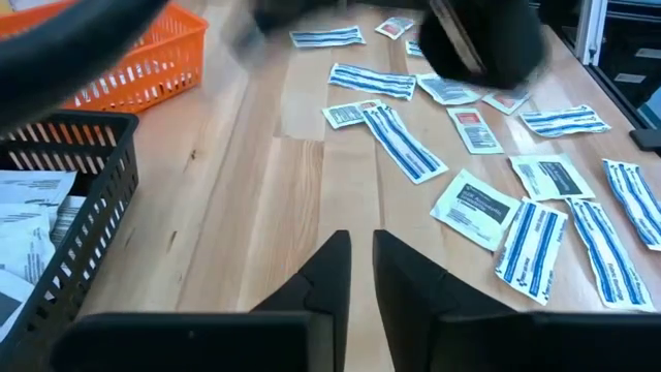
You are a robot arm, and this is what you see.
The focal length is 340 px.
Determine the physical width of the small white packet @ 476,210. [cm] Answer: 5.1 cm
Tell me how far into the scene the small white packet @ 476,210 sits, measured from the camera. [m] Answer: 0.254 m
